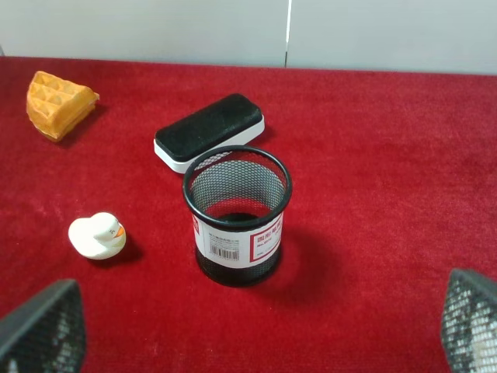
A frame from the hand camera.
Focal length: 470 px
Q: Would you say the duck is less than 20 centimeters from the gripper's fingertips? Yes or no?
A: No.
